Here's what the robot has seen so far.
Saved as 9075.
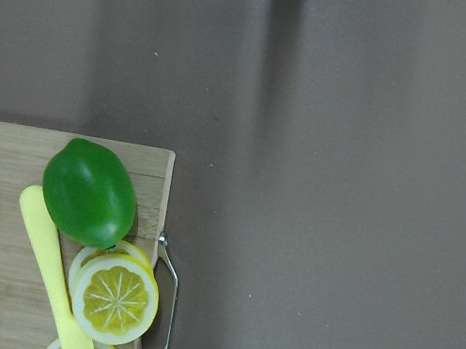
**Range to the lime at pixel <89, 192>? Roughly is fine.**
271 mm

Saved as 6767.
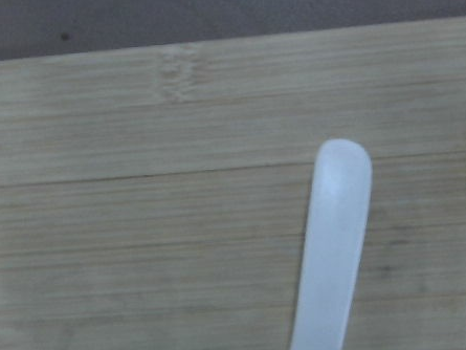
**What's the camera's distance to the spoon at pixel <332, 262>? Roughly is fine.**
140 mm

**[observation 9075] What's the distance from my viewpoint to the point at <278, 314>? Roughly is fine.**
324 mm

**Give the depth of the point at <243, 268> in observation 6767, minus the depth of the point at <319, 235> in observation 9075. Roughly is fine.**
-165 mm

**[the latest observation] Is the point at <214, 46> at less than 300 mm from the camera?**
yep

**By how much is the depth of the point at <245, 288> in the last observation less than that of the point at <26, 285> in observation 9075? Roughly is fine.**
165 mm

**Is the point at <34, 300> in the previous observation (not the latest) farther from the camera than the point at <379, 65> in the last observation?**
yep

